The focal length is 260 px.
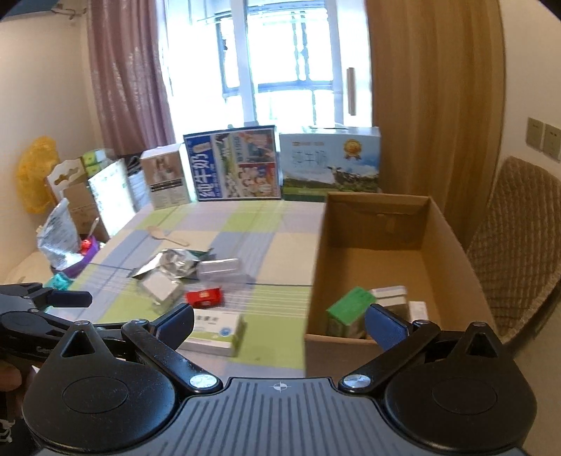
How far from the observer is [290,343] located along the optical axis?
0.37m

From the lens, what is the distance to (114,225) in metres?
1.24

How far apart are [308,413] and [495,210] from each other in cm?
89.8

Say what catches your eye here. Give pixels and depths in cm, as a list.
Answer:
- white box (419, 310): 33.5 cm
- green box (349, 309): 26.8 cm

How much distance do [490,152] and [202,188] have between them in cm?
96.9

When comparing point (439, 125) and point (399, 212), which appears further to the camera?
point (439, 125)

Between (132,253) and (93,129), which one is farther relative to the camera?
(93,129)

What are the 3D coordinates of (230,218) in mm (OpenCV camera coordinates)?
(-129, -67, 693)

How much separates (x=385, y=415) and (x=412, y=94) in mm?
818

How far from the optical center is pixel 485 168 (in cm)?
67.8

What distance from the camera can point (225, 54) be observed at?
95.36 inches

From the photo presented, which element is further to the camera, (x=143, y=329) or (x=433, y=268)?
(x=433, y=268)

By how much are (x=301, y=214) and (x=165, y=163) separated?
42.9cm

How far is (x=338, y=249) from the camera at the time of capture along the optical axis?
0.54m

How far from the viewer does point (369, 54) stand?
56.6 centimetres

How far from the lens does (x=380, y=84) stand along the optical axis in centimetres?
61.0

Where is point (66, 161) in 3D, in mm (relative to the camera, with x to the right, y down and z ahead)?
(-1313, -504, 1172)

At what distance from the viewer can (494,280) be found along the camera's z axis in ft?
1.97
